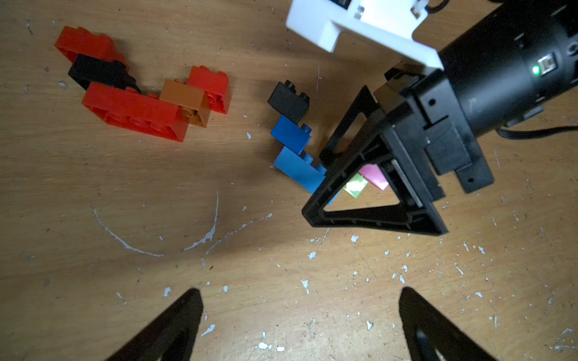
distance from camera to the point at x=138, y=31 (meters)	0.204
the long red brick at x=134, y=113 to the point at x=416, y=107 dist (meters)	0.199
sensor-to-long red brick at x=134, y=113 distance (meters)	0.162
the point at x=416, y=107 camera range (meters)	0.101
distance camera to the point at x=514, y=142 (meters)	0.312
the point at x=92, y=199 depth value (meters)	0.168
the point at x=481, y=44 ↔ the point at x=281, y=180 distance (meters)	0.165
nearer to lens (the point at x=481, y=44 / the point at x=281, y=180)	point at x=481, y=44
